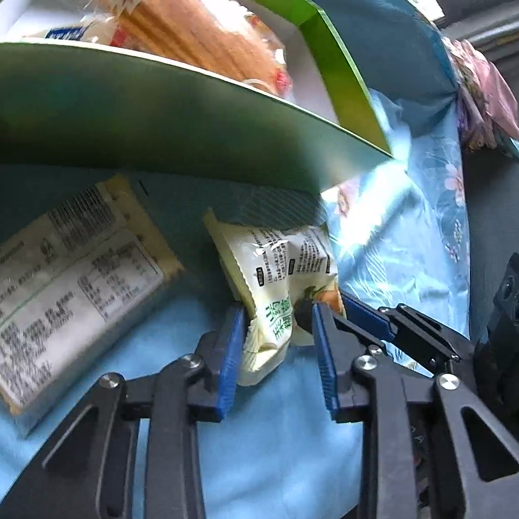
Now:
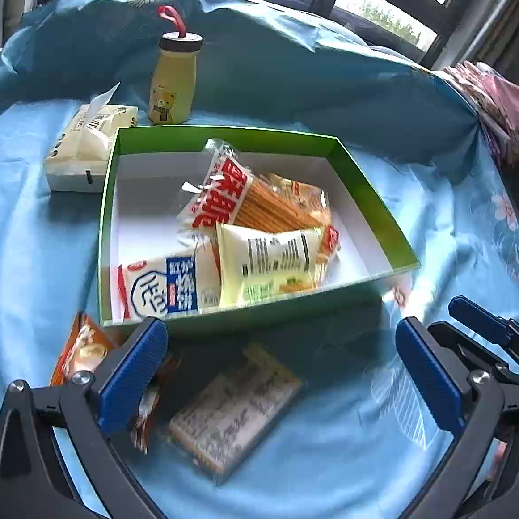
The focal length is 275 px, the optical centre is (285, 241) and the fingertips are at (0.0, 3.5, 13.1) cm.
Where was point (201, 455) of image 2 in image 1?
out of view
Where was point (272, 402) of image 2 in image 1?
[120, 291]
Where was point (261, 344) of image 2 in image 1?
[129, 181]
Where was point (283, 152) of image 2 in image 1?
out of view
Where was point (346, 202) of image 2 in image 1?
[308, 74]
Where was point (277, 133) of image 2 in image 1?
out of view
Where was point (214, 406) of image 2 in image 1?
[18, 274]
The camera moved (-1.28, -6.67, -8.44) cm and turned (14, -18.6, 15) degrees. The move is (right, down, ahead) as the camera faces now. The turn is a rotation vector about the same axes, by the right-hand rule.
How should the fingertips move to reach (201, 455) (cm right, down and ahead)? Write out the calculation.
Same point in image 1: out of view, so can't triangulate
Depth ≈ 13.8 cm
Right of the camera ≈ -5.7 cm
Down from the camera ≈ 14.6 cm
Offset = (right, down, depth) - fingertips = (-5.7, 14.6, 13.8) - (0.0, 3.5, 13.1) = (-5.7, 11.1, 0.7) cm
Between the fingers? no
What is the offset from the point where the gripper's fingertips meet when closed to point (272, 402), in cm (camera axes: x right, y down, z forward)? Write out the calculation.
Same point in image 1: (120, 291)
Lens distortion: too large to triangulate
Depth ≈ 17.9 cm
Right of the camera ≈ -1.0 cm
Down from the camera ≈ 12.0 cm
Offset = (right, down, depth) - fingertips = (-1.0, 12.0, 17.9) - (0.0, 3.5, 13.1) = (-1.0, 8.5, 4.8) cm
Between the fingers? no
